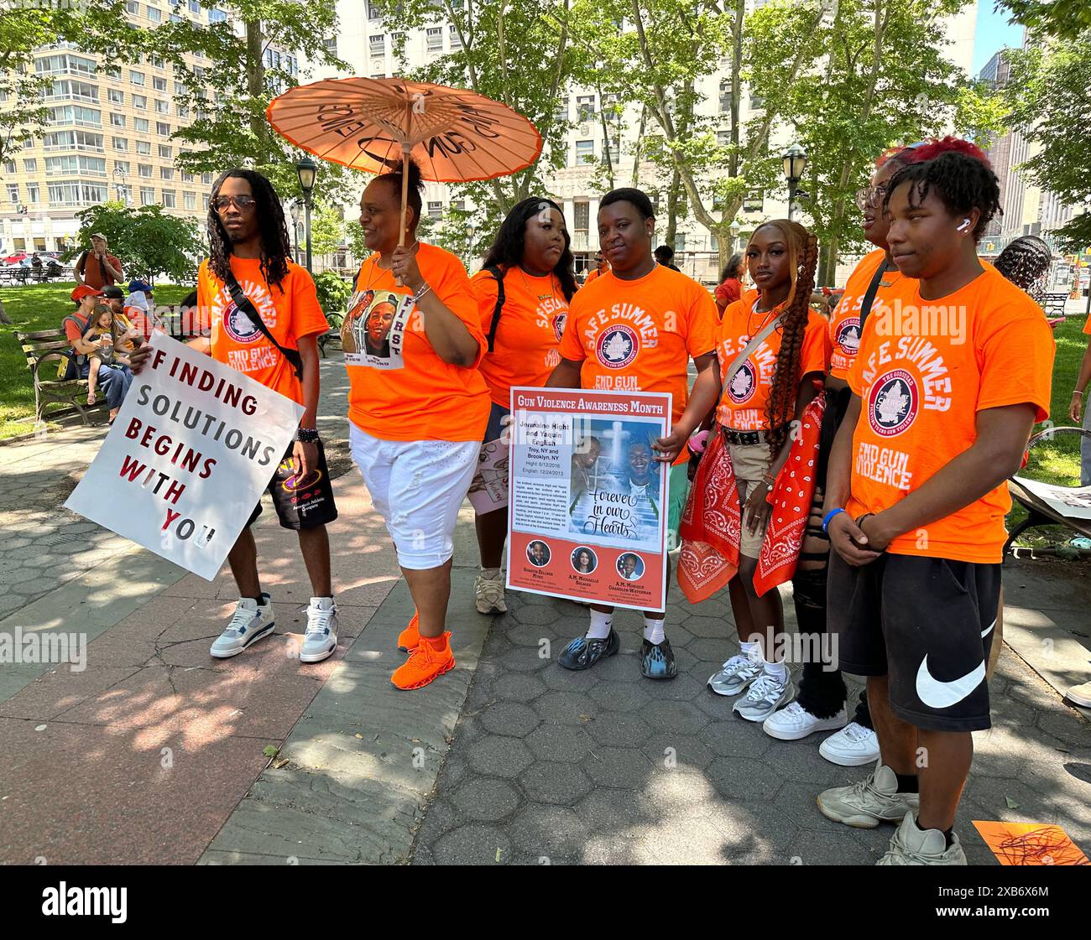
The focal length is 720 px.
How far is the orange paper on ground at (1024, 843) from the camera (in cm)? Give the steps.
Edge pixels: (973, 821), (1090, 863)
Real size ≈ 37.7 cm
Apparent size = √((1090 − 973)² + (863 − 821)²) = 124 px
Distance from the camera = focal length × real size ÷ apparent size = 720 × 37.7 ÷ 124 = 218.9 cm
